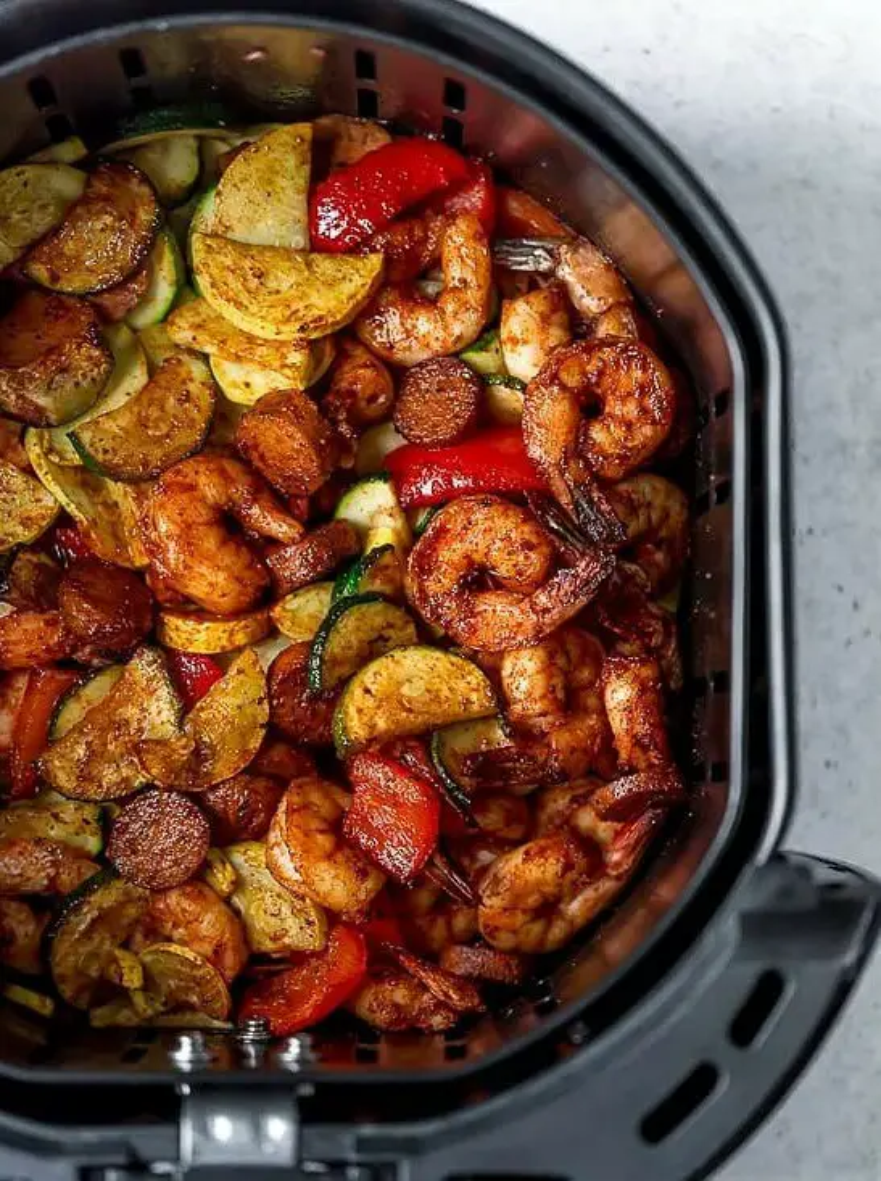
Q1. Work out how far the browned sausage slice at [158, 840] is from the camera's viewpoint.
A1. About 57.0 centimeters from the camera.

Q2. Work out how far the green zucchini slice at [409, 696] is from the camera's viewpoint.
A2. About 57.0 centimeters from the camera.

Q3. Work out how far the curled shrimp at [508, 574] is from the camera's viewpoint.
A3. About 55.9 centimeters from the camera.

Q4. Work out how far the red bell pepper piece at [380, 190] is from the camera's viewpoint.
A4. About 57.8 centimeters from the camera.

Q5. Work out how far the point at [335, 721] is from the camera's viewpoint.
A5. About 57.5 centimeters from the camera.

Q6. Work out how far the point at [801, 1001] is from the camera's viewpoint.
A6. About 48.6 centimeters from the camera.

